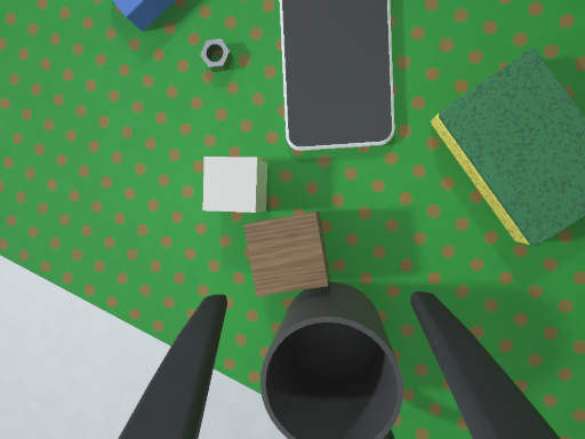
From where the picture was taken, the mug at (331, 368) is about 26.4 cm away.
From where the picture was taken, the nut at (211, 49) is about 26.4 cm away.
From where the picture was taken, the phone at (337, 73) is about 25.0 cm away.
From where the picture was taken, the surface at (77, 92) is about 28.4 cm away.
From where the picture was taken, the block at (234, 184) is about 23.4 cm away.
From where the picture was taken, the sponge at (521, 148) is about 22.1 cm away.
